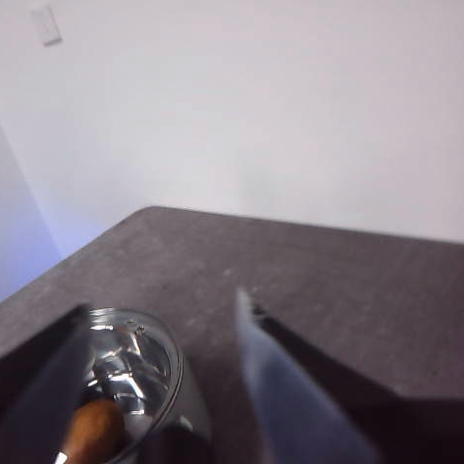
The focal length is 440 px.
Q1. What's the along-axis gap between the gripper tips and the brown potato at pixel [92, 429]?
A1. ~24.3 centimeters

Q2. sideways + vertical offset from gripper axis to the brown potato at pixel [92, 429]
A2. left by 7.8 centimeters, down by 29.5 centimeters

